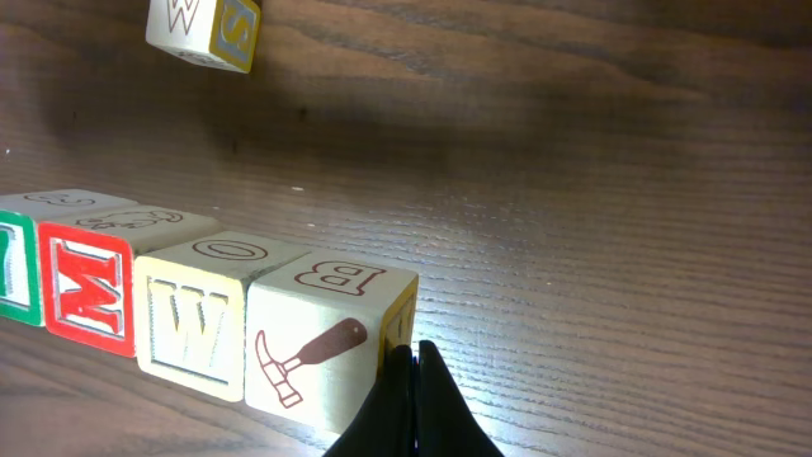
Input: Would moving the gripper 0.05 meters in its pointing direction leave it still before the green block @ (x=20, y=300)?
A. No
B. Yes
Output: A. No
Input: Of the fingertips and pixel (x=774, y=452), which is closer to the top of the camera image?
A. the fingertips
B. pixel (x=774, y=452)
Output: A. the fingertips
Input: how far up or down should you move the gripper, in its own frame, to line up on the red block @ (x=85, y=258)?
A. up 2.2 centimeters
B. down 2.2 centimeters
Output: A. up 2.2 centimeters
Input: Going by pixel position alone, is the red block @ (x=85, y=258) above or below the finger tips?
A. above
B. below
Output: A. above
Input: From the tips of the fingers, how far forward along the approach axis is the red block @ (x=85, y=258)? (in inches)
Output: 0.6 inches
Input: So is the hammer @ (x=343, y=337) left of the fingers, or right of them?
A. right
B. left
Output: B. left
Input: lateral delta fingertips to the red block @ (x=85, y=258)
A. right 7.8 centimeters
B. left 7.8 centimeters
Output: B. left 7.8 centimeters
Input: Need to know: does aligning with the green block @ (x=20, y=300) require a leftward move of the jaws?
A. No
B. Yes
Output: B. Yes
